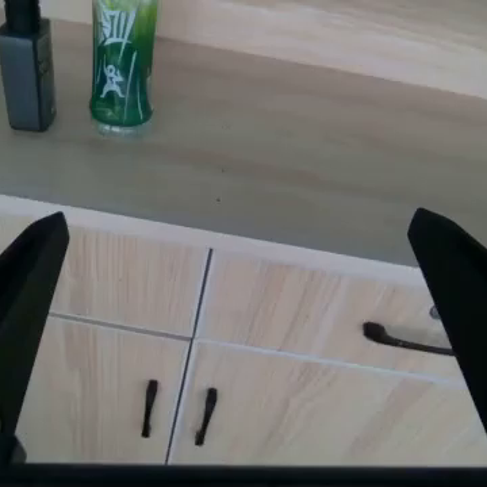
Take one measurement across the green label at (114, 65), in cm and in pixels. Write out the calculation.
Actual size: about 5.8 cm
Opposite edges: (93, 65), (151, 67)
Size in the image = sqrt((151 - 93)^2 + (67 - 65)^2) = 58 px
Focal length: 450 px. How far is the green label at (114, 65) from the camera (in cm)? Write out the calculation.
Distance from the camera = focal length * actual size / size in the image = 450 * 5.8 / 58 = 45.0 cm
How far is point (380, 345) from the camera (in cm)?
51.7
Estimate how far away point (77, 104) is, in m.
0.537
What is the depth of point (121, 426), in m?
0.668
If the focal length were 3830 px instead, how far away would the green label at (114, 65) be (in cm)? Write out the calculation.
Distance from the camera = focal length * actual size / size in the image = 3830 * 5.8 / 58 = 383.0 cm
